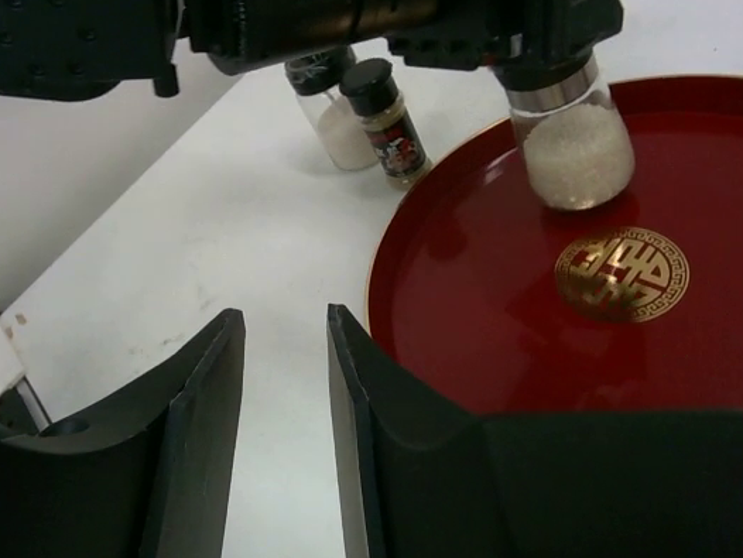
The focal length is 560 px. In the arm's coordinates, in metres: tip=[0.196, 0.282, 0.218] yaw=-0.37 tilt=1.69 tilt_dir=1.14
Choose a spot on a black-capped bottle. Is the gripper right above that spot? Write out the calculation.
Black-capped bottle: at (367, 86)
Spot straight below the gripper: (480, 550)
Gap right in the picture ≈ 0.016 m, after correcting for the viewing angle (in raw pixels, the point is left of the landing spot)
Gap up in the picture ≈ 0.271 m
Picture right, in the arm's axes = (cos(yaw), sin(yaw)) = (cos(-0.37), sin(-0.37)) = (0.932, -0.362)
Picture up, in the arm's axes = (-sin(yaw), cos(yaw)) = (0.362, 0.932)
Move = gap right * picture right + gap up * picture up = 0.016 * (0.932, -0.362) + 0.271 * (0.362, 0.932) = (0.113, 0.247) m
Target = tip + move = (0.196, 0.282) + (0.113, 0.247) = (0.309, 0.529) m
Length of the move = sqrt(0.113^2 + 0.247^2) = 0.272 m
Lined up (within 0.02 m)? 0.272 >= 0.02, so no
